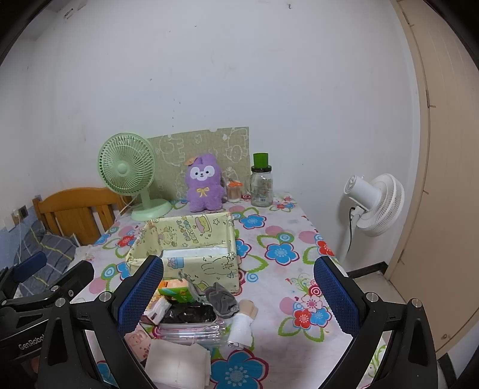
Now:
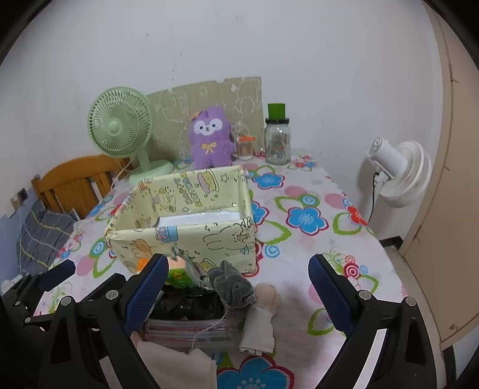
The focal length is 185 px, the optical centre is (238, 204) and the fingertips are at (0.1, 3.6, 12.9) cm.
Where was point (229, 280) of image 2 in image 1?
[219, 294]
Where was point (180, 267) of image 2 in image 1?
[185, 286]
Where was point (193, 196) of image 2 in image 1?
[191, 235]
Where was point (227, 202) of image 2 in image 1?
[217, 240]
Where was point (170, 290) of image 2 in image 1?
[176, 303]
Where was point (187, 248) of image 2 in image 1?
[189, 273]
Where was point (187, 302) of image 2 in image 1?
[189, 310]
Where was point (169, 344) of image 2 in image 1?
[175, 340]
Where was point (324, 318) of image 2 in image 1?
[291, 324]
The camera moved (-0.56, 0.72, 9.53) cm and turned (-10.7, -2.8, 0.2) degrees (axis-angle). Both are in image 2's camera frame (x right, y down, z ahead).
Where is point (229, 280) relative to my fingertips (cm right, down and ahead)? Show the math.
Match in image 1: (219, 294)
Lens distortion: too large to triangulate
Depth ≈ 17.8 cm
Right of the camera ≈ -0.9 cm
Down from the camera ≈ 7.8 cm
Offset = (right, down, depth) − fingertips = (-0.9, 7.8, 17.8) − (0.1, 3.6, 12.9) = (-1.0, 4.2, 4.9) cm
If I closed now, would that point be between the fingertips? no
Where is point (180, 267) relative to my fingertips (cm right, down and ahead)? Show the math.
Match in image 1: (185, 286)
Lens distortion: too large to triangulate
Depth ≈ 19.6 cm
Right of the camera ≈ -6.6 cm
Down from the camera ≈ 7.2 cm
Offset = (right, down, depth) − fingertips = (-6.6, 7.2, 19.6) − (0.1, 3.6, 12.9) = (-6.7, 3.6, 6.7) cm
If I closed now, would that point be between the fingertips? no
